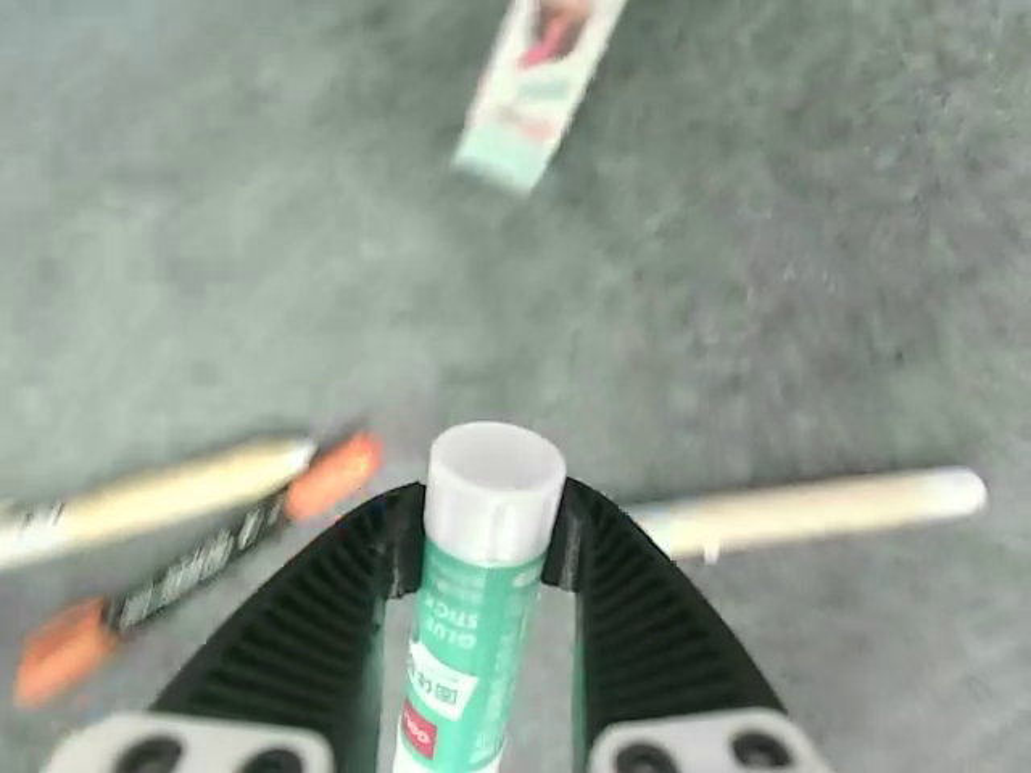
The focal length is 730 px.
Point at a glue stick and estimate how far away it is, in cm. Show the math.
Location: (495, 482)
Edges: (417, 594), (532, 607)
Span in the image = √((532 - 417)² + (607 - 594)²) = 116 px
Physical span ≈ 2.0 cm
Distance = focal length × physical span / span in the image = 730 × 2.0 / 116 = 12.6 cm
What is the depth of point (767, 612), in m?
0.210
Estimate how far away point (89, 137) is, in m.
0.156
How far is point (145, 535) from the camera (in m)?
0.211
